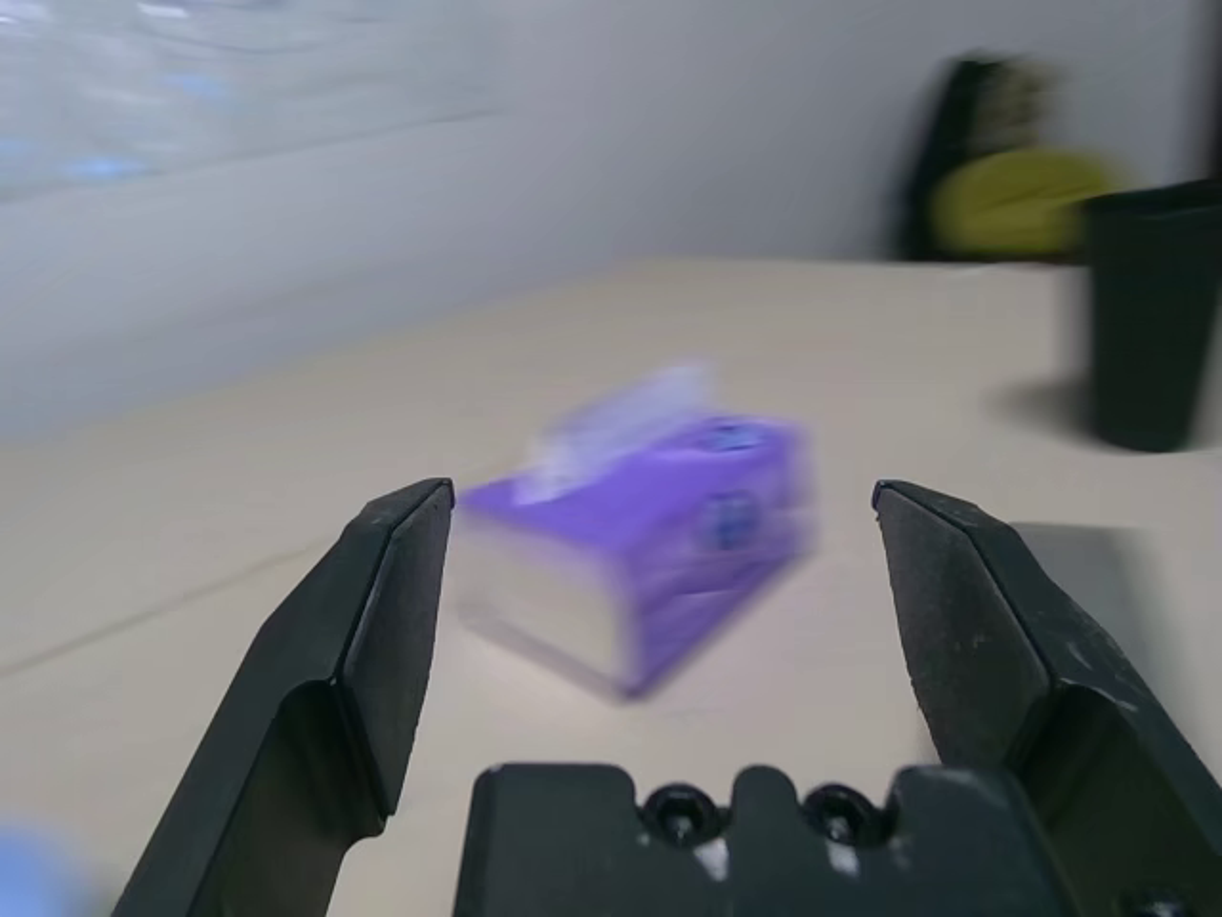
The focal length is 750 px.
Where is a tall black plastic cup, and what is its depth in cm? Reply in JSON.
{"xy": [1152, 239], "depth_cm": 32.7}
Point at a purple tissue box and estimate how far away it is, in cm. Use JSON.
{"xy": [608, 577], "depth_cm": 25.1}
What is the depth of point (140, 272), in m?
1.11
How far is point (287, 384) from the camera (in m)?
0.88
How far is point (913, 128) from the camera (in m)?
1.99
